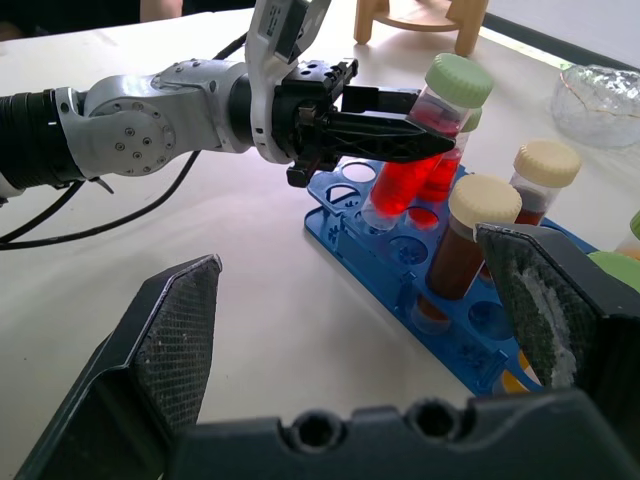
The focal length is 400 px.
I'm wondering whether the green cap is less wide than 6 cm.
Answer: Yes
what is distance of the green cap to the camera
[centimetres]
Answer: 20.4 cm
